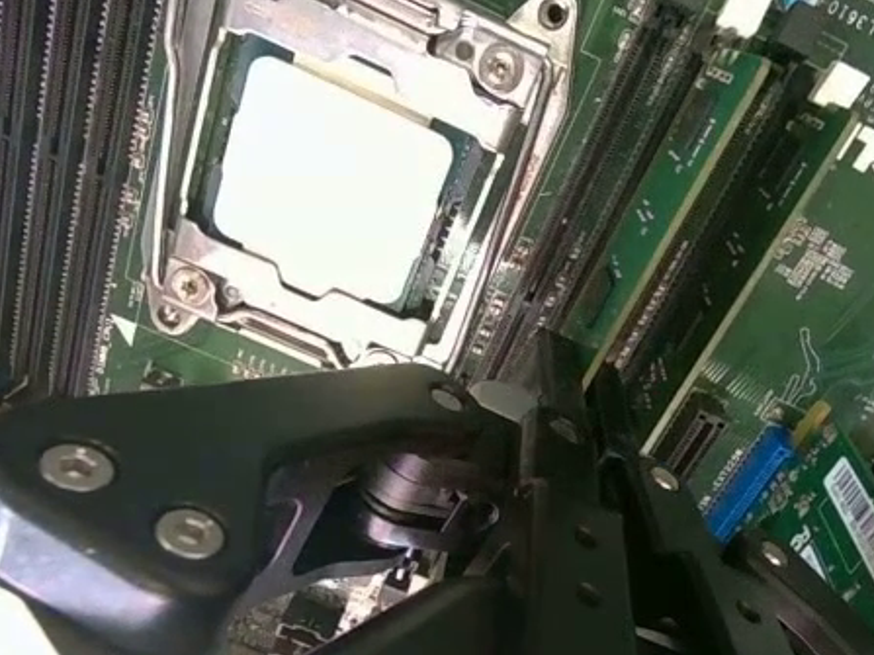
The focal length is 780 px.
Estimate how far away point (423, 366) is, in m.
0.12
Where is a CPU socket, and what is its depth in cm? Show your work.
Location: (362, 124)
Endpoints: (161, 142), (534, 185)
Size in pixels = √((534 - 161)² + (185 - 142)²) = 375 px
Actual size ≈ 7.8 cm
Depth = focal length · actual size / size in pixels = 780 · 7.8 / 375 = 16.2 cm
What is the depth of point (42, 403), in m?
0.08
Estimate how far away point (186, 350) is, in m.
0.19
